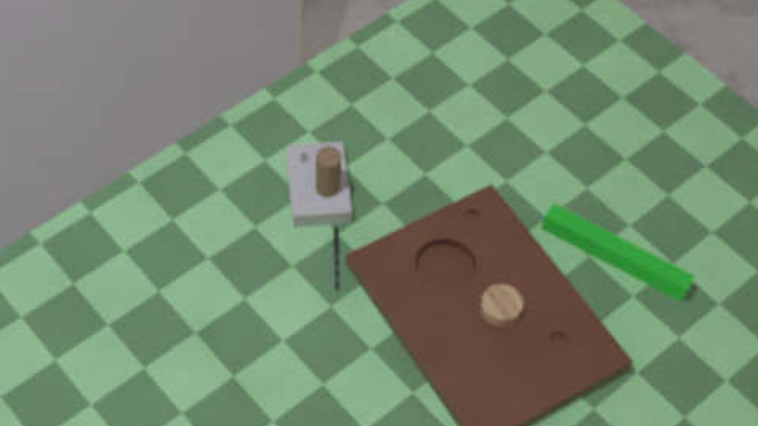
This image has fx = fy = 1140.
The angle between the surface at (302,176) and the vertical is 90°.
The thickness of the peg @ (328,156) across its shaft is 19 millimetres.
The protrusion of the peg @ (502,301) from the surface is 9 millimetres.
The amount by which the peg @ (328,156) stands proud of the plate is 40 millimetres.
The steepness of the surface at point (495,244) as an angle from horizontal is 0°.
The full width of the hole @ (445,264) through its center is 47 millimetres.
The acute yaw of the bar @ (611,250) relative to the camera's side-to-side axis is 31°.
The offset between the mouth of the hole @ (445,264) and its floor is 9 millimetres.
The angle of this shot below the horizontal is 55°.
